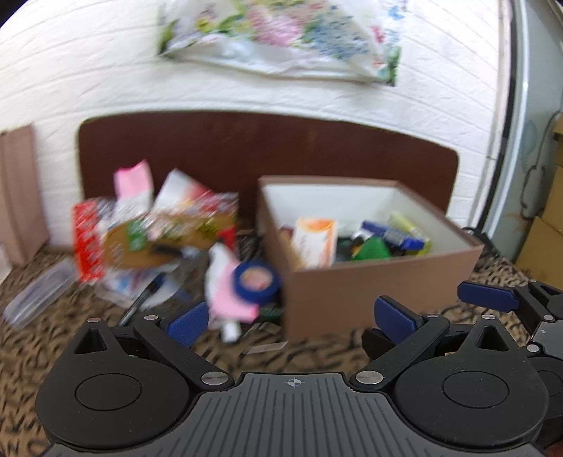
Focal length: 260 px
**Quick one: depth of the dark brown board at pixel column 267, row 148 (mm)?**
457 mm.

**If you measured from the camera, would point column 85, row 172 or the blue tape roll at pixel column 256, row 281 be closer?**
The blue tape roll at pixel column 256, row 281.

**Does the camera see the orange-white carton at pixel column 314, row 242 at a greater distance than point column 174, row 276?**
Yep.

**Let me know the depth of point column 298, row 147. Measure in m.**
0.469 m.

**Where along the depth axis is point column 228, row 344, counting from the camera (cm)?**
29.1 cm.

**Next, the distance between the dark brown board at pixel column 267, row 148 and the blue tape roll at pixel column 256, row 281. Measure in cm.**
26.3 cm.

